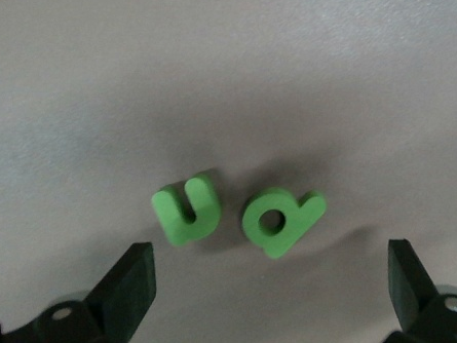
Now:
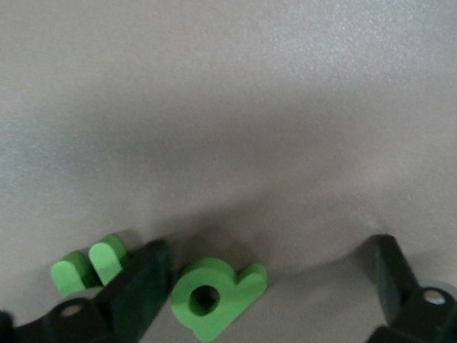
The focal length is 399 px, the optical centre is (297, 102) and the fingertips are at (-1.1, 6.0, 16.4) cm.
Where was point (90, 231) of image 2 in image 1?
[178, 173]
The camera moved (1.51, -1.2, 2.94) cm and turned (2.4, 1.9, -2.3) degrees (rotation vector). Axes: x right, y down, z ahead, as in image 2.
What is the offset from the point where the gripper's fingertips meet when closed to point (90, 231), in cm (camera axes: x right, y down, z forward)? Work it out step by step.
In image 1: (178, 173)
Lens distortion: small
Corrected for the turn = (178, 173) rotated by (-2.4, -1.9, 2.3) degrees = (159, 186)
Parallax in x = 159 - 90 = 69 px
Pixels from centre = 159 - 297 = -138 px
Depth = (focal length · move right - pixels from centre · move ahead) / parallax = (399 · 1.51 - (-138) · 2.94) / 69 = (602.49 - (-405.72)) / 69 = 1008.21 / 69 = 14.6 cm
Right of the camera = (x - centre x) · depth / focal length = (90 - 297) · 14.6 / 399 = -7.6 cm
Down from the camera = (y - centre y) · depth / focal length = (231 - 102) · 14.6 / 399 = 4.7 cm
From the fingertips = (right, down, depth) - fingertips = (-7.6, 4.7, 14.6) - (-1.1, 6.0, 16.4) = (-6.5, -1.3, -1.8) cm
Would the fingertips close on that exact spot? no
